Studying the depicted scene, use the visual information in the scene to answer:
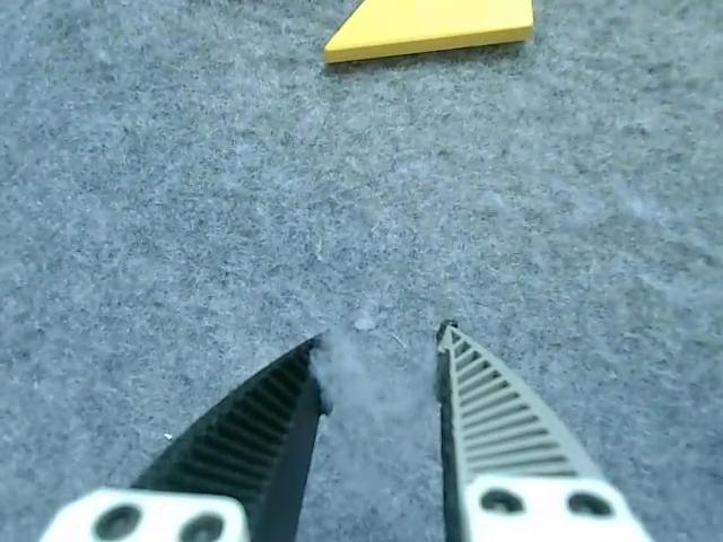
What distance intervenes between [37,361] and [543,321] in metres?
0.172

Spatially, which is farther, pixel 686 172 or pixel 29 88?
pixel 29 88

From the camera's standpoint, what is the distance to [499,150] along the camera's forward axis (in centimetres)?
16.8

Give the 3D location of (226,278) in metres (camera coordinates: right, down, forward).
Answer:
(-0.046, 0.002, 0.174)

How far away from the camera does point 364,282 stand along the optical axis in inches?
6.65

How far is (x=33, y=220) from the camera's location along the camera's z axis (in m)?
0.183

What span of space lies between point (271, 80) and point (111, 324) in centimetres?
10.1

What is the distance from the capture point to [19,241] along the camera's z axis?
183 mm

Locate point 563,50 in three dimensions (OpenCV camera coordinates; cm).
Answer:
(6.7, -7.3, 16.8)

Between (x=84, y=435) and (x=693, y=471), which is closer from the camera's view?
(x=693, y=471)

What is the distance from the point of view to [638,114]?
164 mm

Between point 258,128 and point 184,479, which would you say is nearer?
point 184,479

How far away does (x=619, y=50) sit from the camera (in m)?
0.166

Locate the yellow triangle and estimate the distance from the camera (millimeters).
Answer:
[441, 24], 165 millimeters

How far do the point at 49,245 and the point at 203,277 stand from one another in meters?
0.059

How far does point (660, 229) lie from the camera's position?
161 mm

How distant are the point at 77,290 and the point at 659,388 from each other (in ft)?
0.637

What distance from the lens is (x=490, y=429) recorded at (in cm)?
9.4
